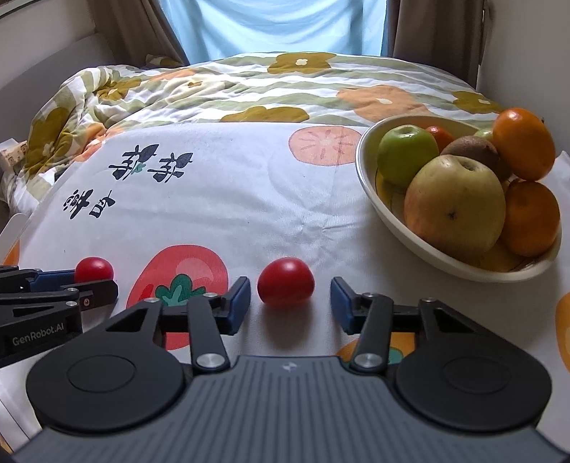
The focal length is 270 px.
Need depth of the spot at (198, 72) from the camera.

From the lens, the spot at (198, 72) is about 975mm away.

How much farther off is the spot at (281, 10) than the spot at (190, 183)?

Behind the spot at (190, 183), at a greater camera distance, sits the spot at (281, 10), by 839mm.

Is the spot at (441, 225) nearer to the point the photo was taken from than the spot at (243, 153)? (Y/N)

Y

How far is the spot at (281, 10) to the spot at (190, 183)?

The spot at (281, 10) and the spot at (190, 183) sit about 1418mm from each other.

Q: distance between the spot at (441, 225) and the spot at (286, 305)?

Straight-line distance, the spot at (441, 225) to the spot at (286, 305): 103mm.

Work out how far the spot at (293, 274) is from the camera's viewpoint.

The spot at (293, 274) is at a depth of 142mm.

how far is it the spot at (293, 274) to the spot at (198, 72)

The Euclidean distance from the spot at (293, 274) to the spot at (198, 72) measures 1158mm.

